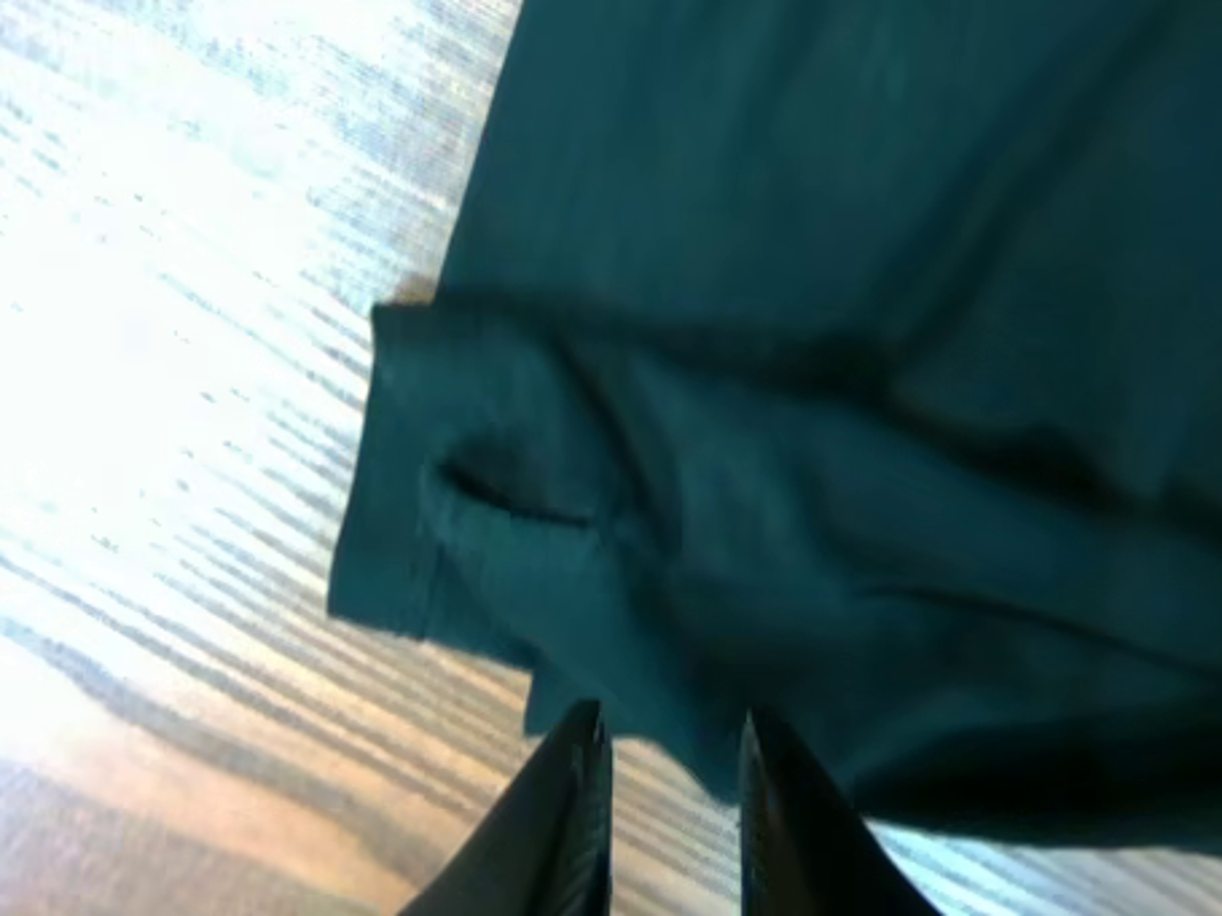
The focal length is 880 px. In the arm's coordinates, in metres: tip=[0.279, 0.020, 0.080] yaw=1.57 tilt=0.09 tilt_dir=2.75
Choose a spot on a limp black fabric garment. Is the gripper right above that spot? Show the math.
Limp black fabric garment: pixel (954, 406)
Going straight down, the gripper lands at: (665, 439)
Gap right in the picture ≈ 0.059 m
Gap up in the picture ≈ 0.006 m
Picture right, in the arm's axes = (cos(yaw), sin(yaw)) = (cos(1.57), sin(1.57)) = (0.001, 1.000)
Picture up, in the arm's axes = (-sin(yaw), cos(yaw)) = (-1.000, 0.001)
Move = gap right · picture right + gap up · picture up = 0.059 · (0.001, 1.000) + 0.006 · (-1.000, 0.001) = (-0.006, 0.059) m
Target = tip + move = (0.279, 0.020) + (-0.006, 0.059) = (0.273, 0.079) m
Length of the move = √((-0.006)² + 0.059²) = 0.059 m
Lined up (within 0.02 m)? 0.059 ≥ 0.02, so no
